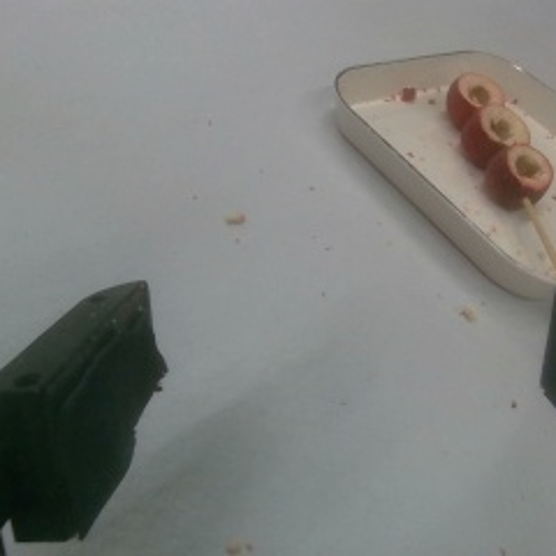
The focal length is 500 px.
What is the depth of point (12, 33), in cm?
22.7
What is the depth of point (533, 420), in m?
0.164
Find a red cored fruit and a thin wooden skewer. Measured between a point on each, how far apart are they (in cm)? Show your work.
Red cored fruit: pixel (517, 170), depth ~ 23.2 cm
Thin wooden skewer: pixel (527, 205), depth ~ 21.9 cm
Gap in the image plane ~ 1.8 cm
Depth gap = 23.2 - 21.9 = 1.3 cm
Straight-line distance = sqrt(gap in the image plane**2 + depth gap**2) = sqrt(1.8**2 + 1.3**2) = 2.2 cm
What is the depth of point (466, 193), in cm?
23.2
